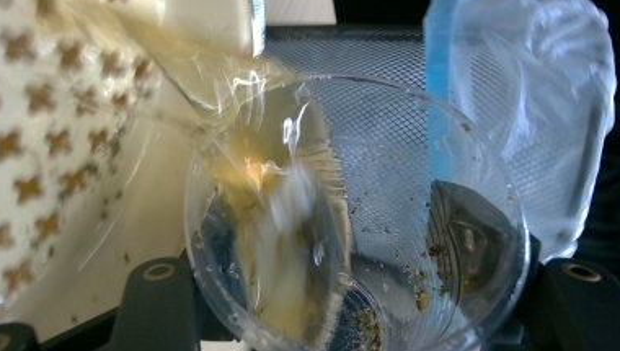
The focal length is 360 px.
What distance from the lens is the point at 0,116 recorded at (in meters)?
0.076

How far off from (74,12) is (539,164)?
20.7 cm

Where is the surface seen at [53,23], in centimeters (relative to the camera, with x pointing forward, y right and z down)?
(8.3, -6.0, -3.5)

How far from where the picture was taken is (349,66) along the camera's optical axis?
0.264 metres

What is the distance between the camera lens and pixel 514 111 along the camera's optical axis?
0.618ft

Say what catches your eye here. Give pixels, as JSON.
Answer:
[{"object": "cup", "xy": [353, 232]}]

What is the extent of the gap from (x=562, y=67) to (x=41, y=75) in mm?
221

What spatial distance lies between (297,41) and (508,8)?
15.4 cm

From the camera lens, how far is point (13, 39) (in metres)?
0.076

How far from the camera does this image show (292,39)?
296 mm

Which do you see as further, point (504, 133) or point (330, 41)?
point (330, 41)

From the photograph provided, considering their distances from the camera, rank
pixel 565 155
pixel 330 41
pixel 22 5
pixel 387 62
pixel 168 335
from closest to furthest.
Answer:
pixel 168 335 → pixel 22 5 → pixel 565 155 → pixel 387 62 → pixel 330 41

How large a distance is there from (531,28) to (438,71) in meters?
0.056

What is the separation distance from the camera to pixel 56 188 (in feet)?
0.294

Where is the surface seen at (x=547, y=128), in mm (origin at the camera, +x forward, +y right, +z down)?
(184, 125, -25)

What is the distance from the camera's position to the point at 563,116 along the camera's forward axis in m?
0.181

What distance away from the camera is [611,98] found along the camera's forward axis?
17.5 centimetres

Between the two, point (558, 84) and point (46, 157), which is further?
point (558, 84)
